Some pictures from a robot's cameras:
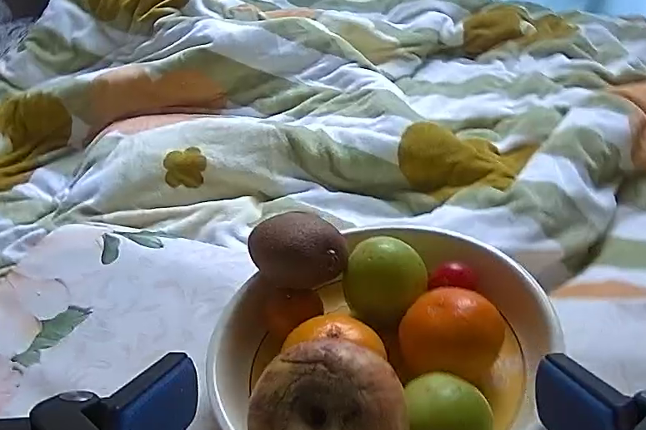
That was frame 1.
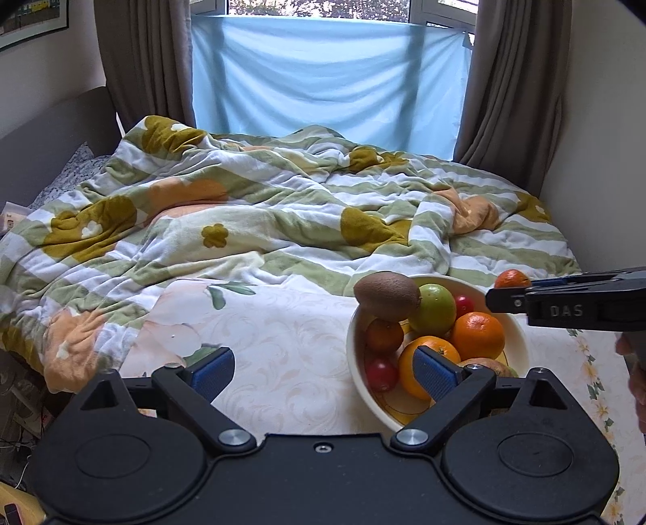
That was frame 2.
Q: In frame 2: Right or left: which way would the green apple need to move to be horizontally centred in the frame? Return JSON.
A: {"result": "left"}
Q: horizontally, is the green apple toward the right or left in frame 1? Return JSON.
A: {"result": "right"}
